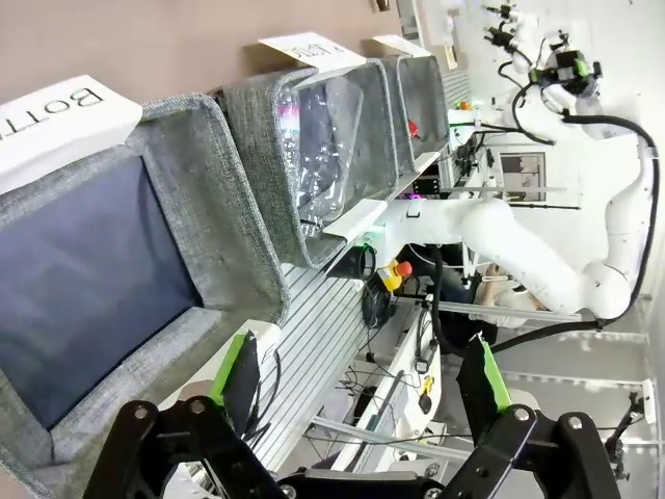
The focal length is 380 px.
Looking at the point at column 246, row 399 and the point at column 304, row 139, the camera sits closer to the point at column 246, row 399.
From the lens, the point at column 375, row 40 is about 654 mm away.
In this image, the point at column 193, row 84 is behind the point at column 111, row 253 by roughly 65 mm.
